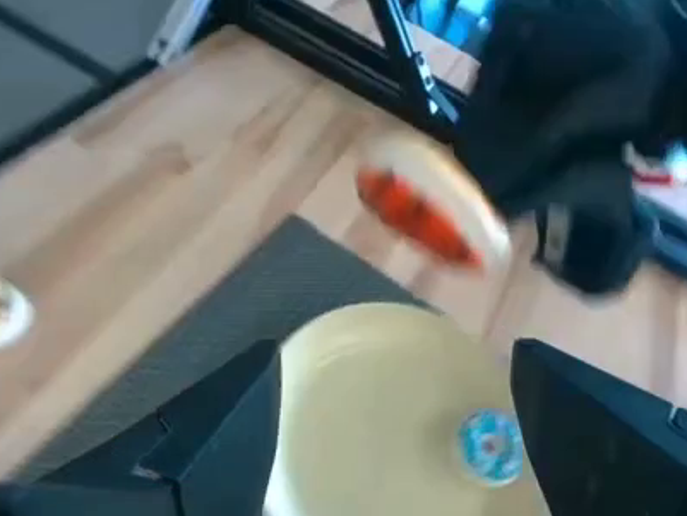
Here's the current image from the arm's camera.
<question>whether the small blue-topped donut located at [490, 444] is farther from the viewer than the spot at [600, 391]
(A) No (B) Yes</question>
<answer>B</answer>
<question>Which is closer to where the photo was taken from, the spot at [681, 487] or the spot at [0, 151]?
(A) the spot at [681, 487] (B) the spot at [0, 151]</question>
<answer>A</answer>
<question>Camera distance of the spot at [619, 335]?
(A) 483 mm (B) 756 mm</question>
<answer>A</answer>
